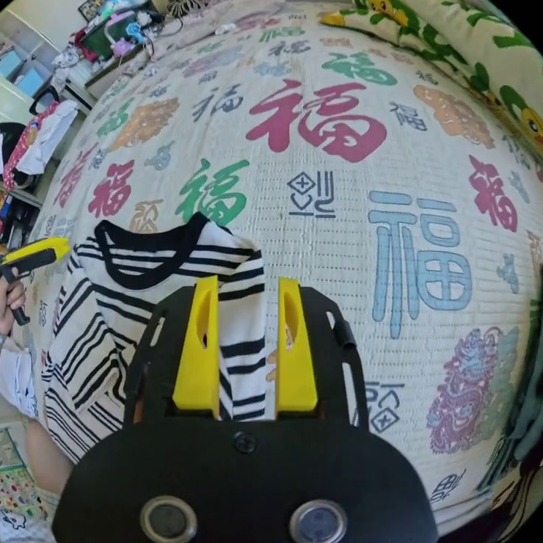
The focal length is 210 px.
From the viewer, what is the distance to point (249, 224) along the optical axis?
212 mm

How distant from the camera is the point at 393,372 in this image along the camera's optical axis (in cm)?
15.9

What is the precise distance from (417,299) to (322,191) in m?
0.143

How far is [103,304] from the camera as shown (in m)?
0.231

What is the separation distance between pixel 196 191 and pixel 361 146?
209 millimetres

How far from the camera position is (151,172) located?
0.264 meters

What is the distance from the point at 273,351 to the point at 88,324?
287 mm

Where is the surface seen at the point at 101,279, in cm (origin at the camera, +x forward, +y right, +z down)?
(24.0, -25.1, 0.8)

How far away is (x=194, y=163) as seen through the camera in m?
0.248

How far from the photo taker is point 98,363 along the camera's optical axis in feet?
0.700

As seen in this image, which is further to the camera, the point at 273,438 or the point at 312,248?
the point at 312,248

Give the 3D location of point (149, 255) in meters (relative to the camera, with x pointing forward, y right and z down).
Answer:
(0.229, -0.152, -0.022)

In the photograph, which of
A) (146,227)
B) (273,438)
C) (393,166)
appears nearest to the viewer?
(273,438)

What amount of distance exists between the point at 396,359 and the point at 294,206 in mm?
180

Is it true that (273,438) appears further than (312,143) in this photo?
No

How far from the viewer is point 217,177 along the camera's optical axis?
234mm

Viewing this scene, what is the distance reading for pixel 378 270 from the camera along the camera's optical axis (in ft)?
0.596

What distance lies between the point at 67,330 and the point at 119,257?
0.629 feet

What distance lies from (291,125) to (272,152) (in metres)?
0.055

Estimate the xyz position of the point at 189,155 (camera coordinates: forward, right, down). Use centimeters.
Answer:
(25.3, -11.2, -16.6)

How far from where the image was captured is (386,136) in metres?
0.212

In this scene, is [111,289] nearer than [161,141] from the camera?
Yes

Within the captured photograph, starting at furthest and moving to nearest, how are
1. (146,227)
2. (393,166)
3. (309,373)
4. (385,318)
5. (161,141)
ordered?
(161,141) → (146,227) → (393,166) → (385,318) → (309,373)
